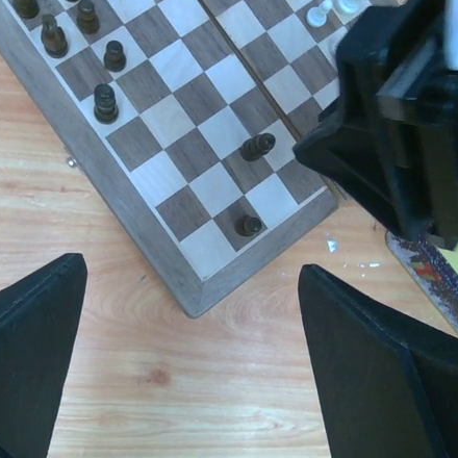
I need the approach-axis distance from the fingertips to the dark pawn located at x=259, y=145. Answer in inches. Answer in JSON.
Answer: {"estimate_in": 6.3}
I'd like the distance from the camera to the board located at x=176, y=182. Answer in inches. Answer in JSON.
Answer: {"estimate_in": 12.9}
Lateral shift needed to align the end effector with the board located at x=176, y=182, in inches? Answer in JSON. Positive means right.
Answer: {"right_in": -0.5}
